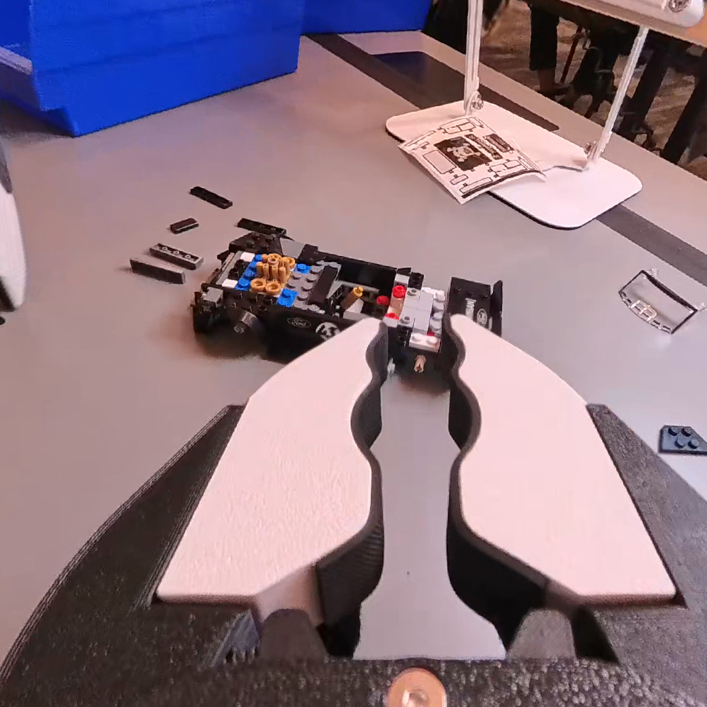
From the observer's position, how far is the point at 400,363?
27.1 cm

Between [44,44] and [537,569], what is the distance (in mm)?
443

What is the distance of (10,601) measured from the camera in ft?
0.615

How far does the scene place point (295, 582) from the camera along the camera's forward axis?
0.066 meters

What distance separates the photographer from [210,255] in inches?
12.98

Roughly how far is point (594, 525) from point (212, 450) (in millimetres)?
62

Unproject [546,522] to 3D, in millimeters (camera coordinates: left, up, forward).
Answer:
(-29, -25, 69)

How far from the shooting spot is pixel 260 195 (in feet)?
1.260

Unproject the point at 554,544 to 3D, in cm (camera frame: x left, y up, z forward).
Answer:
(-2.9, -2.7, 6.6)

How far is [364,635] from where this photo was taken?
0.595 feet

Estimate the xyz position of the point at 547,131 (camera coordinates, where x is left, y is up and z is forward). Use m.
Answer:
(-0.215, 0.242, 0.515)

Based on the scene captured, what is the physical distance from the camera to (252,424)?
0.094 m

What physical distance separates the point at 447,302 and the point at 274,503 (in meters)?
0.214

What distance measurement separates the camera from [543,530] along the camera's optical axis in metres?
0.068

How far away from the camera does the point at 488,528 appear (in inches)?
2.73

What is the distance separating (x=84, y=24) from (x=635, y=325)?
0.433 m
